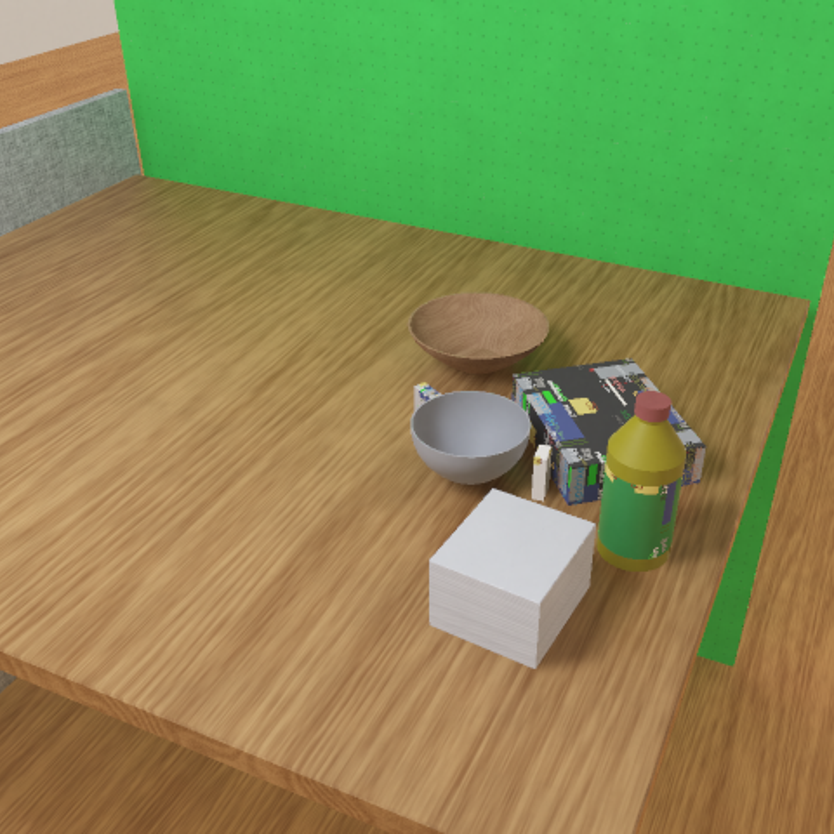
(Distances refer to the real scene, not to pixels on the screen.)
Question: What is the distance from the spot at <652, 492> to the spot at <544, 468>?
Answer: 142 mm

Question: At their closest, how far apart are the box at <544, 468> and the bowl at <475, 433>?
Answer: 12 mm

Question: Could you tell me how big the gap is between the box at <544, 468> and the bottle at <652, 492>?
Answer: 71 mm

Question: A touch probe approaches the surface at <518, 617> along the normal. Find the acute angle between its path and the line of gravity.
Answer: 90 degrees

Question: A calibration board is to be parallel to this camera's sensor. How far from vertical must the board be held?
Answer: 33 degrees

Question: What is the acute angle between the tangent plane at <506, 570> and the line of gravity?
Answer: 90 degrees

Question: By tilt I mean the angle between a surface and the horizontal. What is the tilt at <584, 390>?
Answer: 0 degrees

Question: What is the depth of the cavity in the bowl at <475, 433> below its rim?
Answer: 59 mm

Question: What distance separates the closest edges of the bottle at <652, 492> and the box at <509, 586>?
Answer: 39 mm

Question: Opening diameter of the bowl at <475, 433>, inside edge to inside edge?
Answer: 119 mm

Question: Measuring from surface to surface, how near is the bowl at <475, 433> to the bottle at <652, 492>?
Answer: 100 mm

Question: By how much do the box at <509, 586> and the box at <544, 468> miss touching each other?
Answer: 89 mm

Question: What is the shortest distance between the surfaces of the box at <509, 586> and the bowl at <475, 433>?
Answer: 67 mm

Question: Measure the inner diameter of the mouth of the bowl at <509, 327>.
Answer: 166 mm

